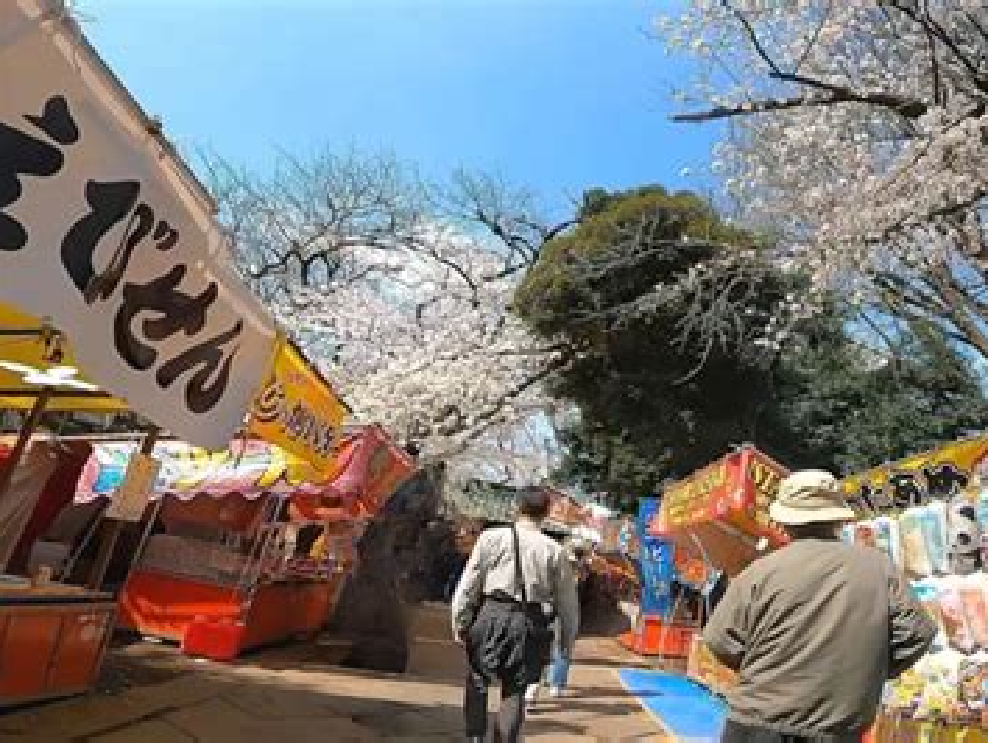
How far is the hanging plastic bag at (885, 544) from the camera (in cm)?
789.8
